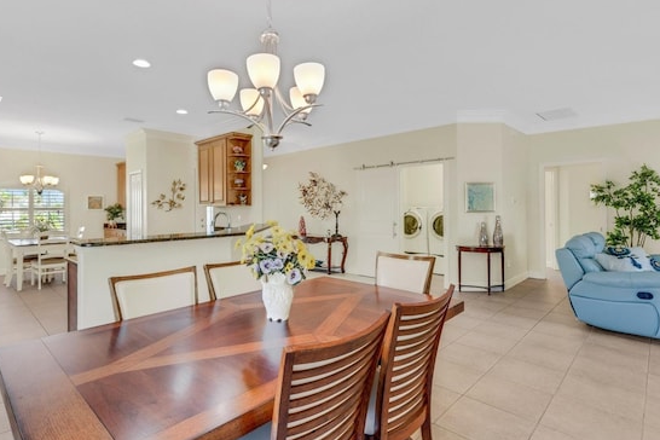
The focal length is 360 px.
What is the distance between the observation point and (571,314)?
14.2 feet

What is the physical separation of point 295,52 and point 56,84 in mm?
2658

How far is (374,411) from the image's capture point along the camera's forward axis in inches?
59.8

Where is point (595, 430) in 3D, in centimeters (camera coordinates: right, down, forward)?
(150, 120, 219)

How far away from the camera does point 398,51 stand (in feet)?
10.2

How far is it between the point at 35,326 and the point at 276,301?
357 cm

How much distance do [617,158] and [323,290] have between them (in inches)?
212

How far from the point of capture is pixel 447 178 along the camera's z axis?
558cm

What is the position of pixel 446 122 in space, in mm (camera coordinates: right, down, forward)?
(1736, -1467, 5477)

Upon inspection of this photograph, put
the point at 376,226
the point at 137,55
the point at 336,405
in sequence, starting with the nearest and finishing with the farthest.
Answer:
the point at 336,405 → the point at 137,55 → the point at 376,226

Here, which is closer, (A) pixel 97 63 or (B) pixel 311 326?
(B) pixel 311 326

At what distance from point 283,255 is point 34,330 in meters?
3.54

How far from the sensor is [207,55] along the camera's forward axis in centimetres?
303

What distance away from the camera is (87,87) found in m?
3.73

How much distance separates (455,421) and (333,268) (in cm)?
481

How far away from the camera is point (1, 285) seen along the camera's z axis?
18.5ft

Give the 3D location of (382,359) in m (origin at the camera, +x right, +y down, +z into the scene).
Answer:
(0.19, 0.52, 1.38)

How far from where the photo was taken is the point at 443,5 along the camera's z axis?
2.40 m

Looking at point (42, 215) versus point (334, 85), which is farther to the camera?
point (42, 215)

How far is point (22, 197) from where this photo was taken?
699 centimetres

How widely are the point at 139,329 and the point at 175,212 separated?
4.61 meters

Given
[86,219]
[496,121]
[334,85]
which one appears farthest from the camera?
[86,219]
